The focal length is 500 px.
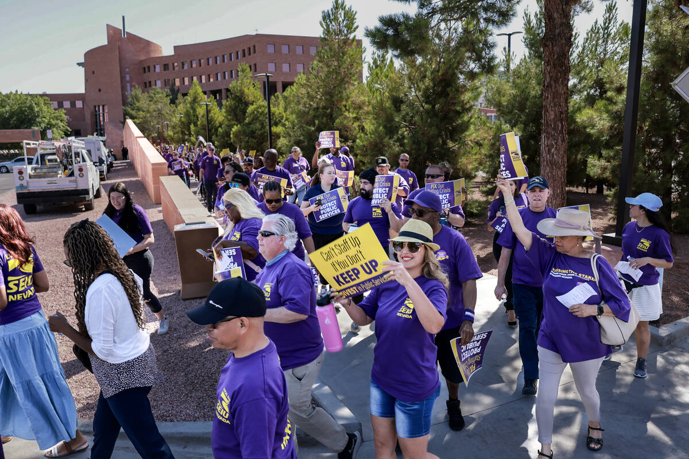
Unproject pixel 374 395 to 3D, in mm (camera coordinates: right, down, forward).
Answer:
(192, 1060, 3184)

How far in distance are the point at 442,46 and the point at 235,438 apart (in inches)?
476

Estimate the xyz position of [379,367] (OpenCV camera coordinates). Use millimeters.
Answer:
(221, 866, 3131)

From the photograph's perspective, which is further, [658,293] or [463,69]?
[463,69]

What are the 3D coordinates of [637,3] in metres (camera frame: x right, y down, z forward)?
(4.22, -3.26, 7.20)

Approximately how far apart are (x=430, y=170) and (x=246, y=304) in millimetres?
5340

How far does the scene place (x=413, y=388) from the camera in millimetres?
3000

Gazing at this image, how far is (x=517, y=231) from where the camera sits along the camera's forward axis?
4.46 meters

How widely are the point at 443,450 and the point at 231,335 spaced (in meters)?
2.80

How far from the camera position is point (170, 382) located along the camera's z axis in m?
5.53

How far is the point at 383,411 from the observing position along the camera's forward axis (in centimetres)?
314

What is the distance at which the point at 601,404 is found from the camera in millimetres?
4836

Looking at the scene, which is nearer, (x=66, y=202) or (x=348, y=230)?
(x=348, y=230)

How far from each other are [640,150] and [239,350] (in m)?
12.9

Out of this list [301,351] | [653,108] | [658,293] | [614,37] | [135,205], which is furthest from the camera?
[614,37]

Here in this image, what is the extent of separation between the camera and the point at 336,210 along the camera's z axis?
23.2 feet

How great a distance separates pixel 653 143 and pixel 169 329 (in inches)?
467

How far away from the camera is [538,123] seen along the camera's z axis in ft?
51.3

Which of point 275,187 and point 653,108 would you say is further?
point 653,108

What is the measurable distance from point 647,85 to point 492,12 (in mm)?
4611

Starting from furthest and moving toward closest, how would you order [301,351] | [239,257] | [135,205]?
[135,205] → [239,257] → [301,351]

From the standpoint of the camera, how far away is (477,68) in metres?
12.2

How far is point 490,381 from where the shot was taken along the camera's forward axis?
5.36m
